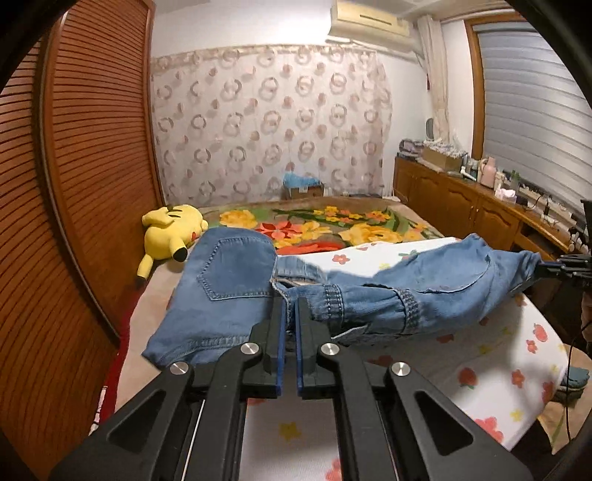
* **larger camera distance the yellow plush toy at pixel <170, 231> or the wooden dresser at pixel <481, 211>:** The wooden dresser
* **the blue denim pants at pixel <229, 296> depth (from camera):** 28 cm
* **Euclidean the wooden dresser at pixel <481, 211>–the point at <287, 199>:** 153 cm
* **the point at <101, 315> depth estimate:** 51 cm
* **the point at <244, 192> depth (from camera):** 195 cm
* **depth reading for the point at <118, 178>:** 64 cm
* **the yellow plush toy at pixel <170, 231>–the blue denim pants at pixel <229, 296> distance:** 67 cm
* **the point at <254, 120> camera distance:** 167 cm
